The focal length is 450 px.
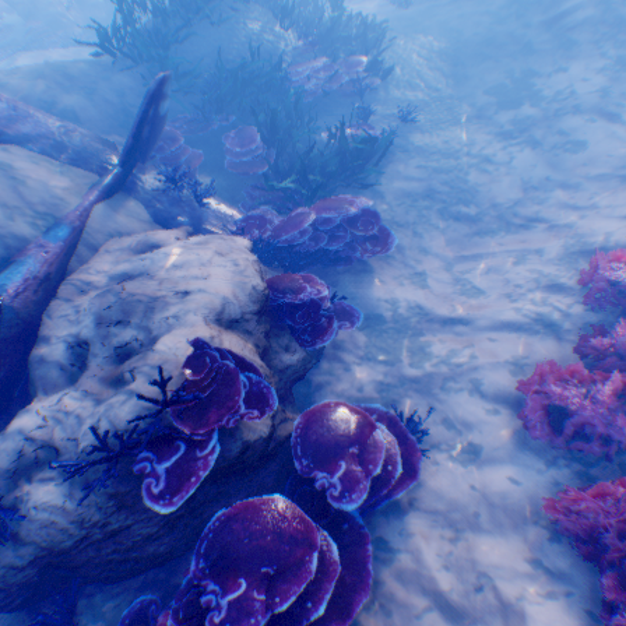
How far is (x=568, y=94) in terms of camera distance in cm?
1048

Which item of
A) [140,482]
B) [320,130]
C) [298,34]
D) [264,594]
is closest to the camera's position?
[264,594]

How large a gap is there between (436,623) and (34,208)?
6.70 metres

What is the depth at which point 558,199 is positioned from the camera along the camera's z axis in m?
9.11

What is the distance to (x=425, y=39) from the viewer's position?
12.9 m

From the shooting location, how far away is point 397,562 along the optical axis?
476cm

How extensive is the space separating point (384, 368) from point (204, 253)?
10.5 feet

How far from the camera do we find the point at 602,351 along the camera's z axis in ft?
19.8

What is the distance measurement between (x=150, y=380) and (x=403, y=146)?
8636 millimetres

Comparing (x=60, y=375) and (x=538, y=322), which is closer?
(x=60, y=375)

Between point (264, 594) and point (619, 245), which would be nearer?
point (264, 594)

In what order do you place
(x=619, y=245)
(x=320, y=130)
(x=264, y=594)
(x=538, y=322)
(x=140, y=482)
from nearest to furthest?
(x=264, y=594) → (x=140, y=482) → (x=538, y=322) → (x=619, y=245) → (x=320, y=130)

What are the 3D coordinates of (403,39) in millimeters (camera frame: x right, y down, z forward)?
(2679, -8248, 13328)

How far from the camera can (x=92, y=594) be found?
4573 mm

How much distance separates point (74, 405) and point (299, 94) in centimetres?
887

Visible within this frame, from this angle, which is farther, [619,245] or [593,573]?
[619,245]

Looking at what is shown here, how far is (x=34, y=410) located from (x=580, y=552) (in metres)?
5.65

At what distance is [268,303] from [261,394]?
1613 mm

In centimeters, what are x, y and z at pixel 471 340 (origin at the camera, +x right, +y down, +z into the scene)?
(245, 41, 716)

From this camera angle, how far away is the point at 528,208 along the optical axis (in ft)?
30.0

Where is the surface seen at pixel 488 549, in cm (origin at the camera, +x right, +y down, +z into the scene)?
(181, 246, 488)

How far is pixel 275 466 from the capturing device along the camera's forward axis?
16.1 feet

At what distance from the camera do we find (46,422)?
14.5 feet
